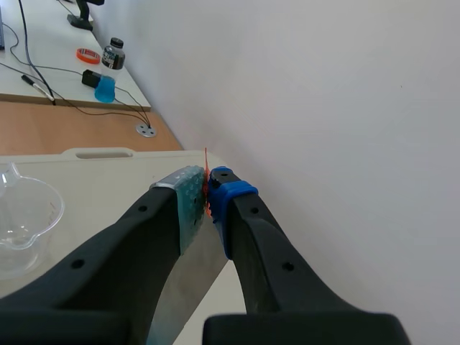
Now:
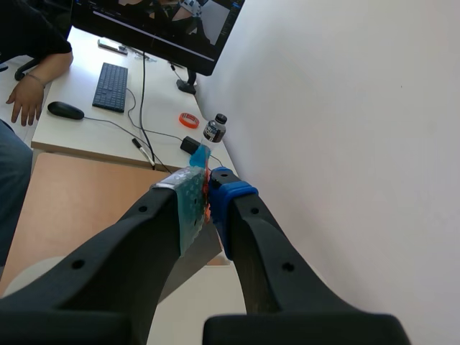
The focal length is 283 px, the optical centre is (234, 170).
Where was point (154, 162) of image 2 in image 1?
[53, 97]
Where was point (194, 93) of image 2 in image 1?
[91, 28]
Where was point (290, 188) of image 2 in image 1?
[198, 104]
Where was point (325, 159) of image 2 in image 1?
[222, 67]
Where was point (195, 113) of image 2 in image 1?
[95, 48]
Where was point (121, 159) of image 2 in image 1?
[11, 96]
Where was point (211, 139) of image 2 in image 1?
[111, 66]
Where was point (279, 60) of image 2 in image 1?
out of view
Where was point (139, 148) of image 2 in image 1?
[31, 84]
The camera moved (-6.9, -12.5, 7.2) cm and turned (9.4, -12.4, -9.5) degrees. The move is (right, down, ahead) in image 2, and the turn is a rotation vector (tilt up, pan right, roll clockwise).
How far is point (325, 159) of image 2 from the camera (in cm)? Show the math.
Match in image 1: (222, 67)
Lens distortion: small
Corrected for the turn = (222, 67) rotated by (-9.4, 12.4, 9.5) degrees = (296, 120)
Parallax in y = 120 - 159 = -39 px
Pixels from centre = 120 - 170 = -50 px
Depth = (focal length * move down - pixels from centre * move ahead) / parallax = (283 * (-12.5) - (-50) * 7.2) / (-39) = (-3537.5 - (-360)) / (-39) = -3177.5 / (-39) = 81.5 cm
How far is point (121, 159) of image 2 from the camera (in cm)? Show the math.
Match in image 1: (11, 96)
Lens distortion: small
Corrected for the turn = (11, 96) rotated by (-9.4, 12.4, 9.5) degrees = (111, 124)
Parallax in y = 124 - 159 = -35 px
Pixels from centre = 124 - 170 = -46 px
Depth = (focal length * move down - pixels from centre * move ahead) / parallax = (283 * (-12.5) - (-46) * 7.2) / (-35) = (-3537.5 - (-331.2)) / (-35) = -3206.3 / (-35) = 91.6 cm
